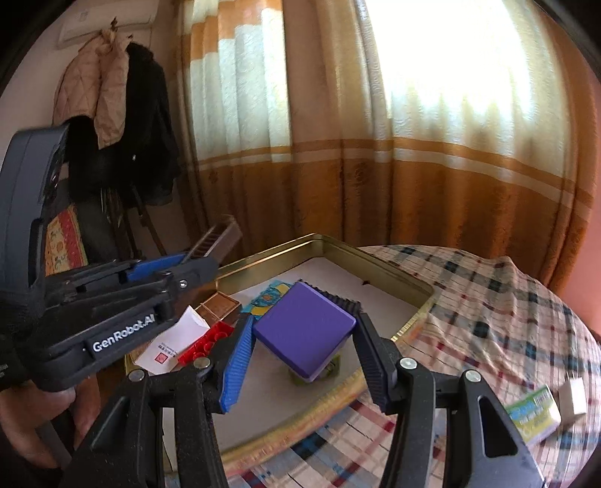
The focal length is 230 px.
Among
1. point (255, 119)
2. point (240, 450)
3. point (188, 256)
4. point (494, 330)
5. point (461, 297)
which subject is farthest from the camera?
point (255, 119)

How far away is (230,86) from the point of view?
82.8cm

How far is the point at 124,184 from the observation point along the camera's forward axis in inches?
35.55

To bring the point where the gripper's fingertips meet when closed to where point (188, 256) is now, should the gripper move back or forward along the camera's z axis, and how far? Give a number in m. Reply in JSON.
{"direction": "forward", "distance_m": 0.037}

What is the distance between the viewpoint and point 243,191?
41.75 inches

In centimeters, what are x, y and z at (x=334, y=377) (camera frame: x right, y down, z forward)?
(2.7, 10.4, 18.2)

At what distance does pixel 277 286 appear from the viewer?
254 millimetres

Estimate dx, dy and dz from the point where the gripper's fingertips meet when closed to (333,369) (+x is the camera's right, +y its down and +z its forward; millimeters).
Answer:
(24, 57, 49)

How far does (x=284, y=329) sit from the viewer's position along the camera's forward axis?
0.356 ft

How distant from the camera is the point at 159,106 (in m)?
0.85

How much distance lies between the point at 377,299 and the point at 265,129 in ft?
2.86

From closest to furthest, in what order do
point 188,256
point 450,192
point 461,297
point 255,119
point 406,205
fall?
point 188,256
point 461,297
point 450,192
point 406,205
point 255,119

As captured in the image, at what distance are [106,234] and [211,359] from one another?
1282 millimetres

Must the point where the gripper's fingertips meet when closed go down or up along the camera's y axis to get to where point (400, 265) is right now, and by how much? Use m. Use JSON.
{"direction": "up", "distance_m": 0.027}

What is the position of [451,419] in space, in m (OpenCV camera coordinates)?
(0.053, 0.057, 0.054)

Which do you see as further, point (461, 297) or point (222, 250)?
point (461, 297)

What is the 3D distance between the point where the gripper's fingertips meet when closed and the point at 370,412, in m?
0.11

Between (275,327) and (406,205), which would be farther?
(406,205)

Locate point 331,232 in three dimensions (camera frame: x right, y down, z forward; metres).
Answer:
(0.098, -0.091, 0.796)

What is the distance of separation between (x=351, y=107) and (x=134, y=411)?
77.5cm

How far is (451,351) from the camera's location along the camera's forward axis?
193 millimetres

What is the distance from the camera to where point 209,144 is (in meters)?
1.11

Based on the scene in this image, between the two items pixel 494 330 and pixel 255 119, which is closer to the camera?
pixel 494 330

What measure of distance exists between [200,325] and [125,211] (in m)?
1.30

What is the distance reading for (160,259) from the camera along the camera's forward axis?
15.0cm

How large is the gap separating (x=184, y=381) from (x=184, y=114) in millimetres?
1590

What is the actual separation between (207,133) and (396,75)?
3.432ft
